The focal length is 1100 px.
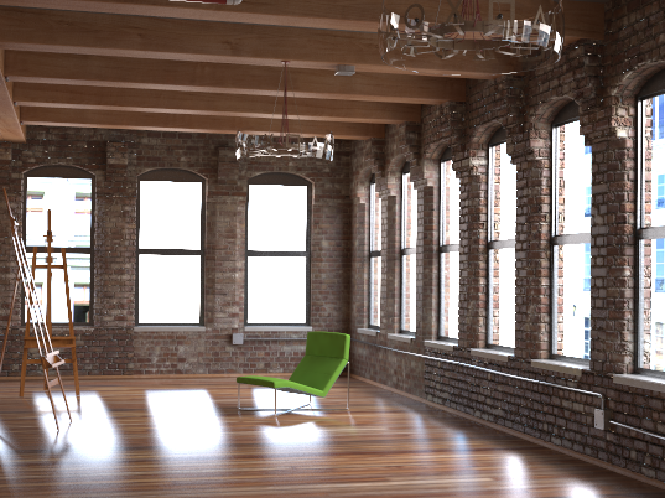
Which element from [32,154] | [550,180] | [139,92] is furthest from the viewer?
[32,154]

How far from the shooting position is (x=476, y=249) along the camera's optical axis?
35.2ft

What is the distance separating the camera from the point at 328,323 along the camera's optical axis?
608 inches

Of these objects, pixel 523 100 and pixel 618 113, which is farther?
pixel 523 100

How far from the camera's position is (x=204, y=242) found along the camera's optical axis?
15204mm

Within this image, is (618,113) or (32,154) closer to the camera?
(618,113)

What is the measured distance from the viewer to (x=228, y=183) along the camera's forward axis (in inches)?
593

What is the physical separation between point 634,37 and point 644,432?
2710 mm

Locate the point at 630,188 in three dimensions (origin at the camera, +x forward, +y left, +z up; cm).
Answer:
(787, -216, 43)

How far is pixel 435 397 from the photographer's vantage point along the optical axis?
1170cm

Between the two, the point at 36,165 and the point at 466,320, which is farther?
the point at 36,165

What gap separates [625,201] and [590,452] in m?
1.90

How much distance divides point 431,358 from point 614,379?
4100 mm

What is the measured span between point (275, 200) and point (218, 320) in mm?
1874

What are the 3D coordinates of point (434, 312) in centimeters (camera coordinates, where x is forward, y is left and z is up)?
(1213, -113, -71)

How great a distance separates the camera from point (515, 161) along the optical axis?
9.66m

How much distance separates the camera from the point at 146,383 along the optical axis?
14052 millimetres

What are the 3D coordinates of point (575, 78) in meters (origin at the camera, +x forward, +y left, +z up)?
(8.09, -1.80, 1.26)

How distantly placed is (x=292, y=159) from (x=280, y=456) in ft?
8.44

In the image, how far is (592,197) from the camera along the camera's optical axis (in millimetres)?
8199

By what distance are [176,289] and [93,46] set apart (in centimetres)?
686

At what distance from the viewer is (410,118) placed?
40.1 feet

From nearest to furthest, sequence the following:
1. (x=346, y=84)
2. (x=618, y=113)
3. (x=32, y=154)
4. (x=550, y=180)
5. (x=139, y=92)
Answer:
(x=618, y=113) → (x=550, y=180) → (x=346, y=84) → (x=139, y=92) → (x=32, y=154)
